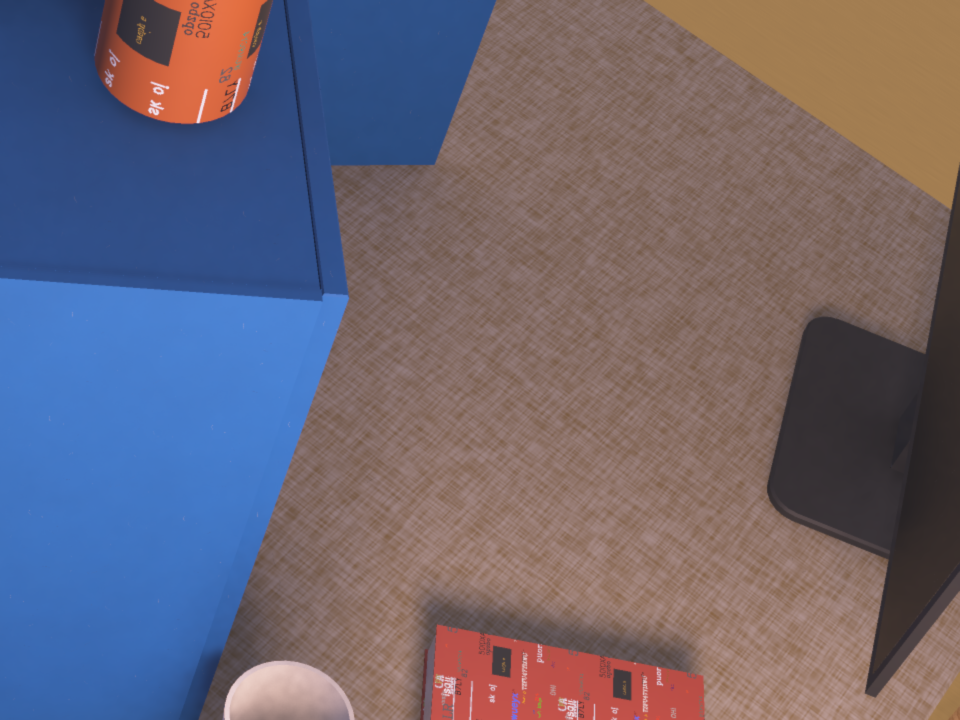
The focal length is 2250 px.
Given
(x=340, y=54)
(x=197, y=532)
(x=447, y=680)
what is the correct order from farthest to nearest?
(x=340, y=54) → (x=447, y=680) → (x=197, y=532)

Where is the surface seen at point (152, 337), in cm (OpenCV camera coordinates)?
(-16.5, -1.1, 113.7)

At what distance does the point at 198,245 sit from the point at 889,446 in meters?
0.80

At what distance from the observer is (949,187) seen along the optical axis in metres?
3.17

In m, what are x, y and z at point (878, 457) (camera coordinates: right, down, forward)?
(0.312, 0.076, 1.762)

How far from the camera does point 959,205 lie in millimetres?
1841

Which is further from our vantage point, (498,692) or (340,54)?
(340,54)

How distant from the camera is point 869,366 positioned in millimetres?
1823

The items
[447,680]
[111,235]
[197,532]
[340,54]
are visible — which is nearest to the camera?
[111,235]

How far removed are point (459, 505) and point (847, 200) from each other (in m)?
0.53

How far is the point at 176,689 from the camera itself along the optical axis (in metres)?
1.41

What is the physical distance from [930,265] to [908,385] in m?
0.16

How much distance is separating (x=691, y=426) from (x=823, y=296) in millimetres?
209

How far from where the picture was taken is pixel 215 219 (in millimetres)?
1149

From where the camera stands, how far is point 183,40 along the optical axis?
3.714ft

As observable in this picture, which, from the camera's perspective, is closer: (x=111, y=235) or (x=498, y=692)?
(x=111, y=235)

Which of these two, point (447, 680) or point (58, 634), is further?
point (447, 680)

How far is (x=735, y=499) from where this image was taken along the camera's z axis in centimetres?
170.7

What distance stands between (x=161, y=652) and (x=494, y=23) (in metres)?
0.80

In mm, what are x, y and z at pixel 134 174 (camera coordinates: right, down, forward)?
(-177, -95, 1153)

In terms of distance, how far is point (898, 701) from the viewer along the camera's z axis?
1628mm

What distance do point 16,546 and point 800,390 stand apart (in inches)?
28.96

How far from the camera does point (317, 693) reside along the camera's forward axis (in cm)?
138.3
